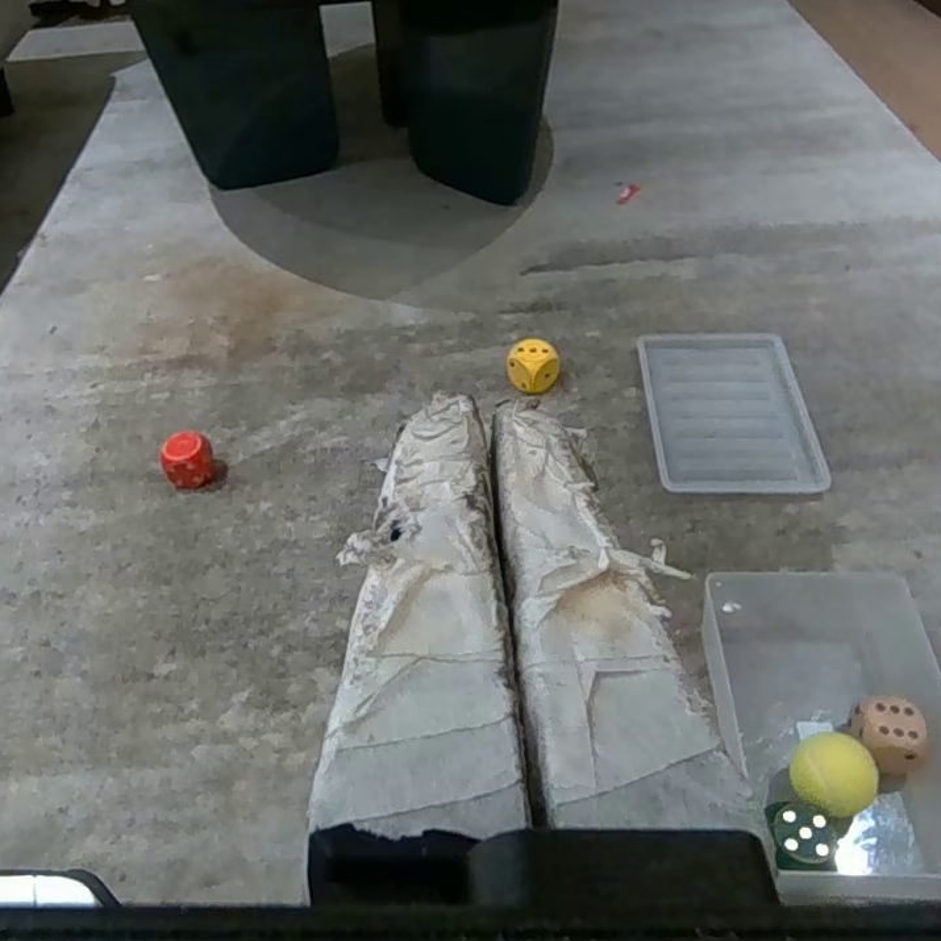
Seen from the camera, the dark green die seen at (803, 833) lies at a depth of 65.5 cm.
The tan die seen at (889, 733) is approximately 5.6 cm in width.
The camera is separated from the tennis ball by 68.2 cm.
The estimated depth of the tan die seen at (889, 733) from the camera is 70.3 cm.
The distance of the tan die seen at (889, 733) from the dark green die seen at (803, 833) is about 12.2 cm.
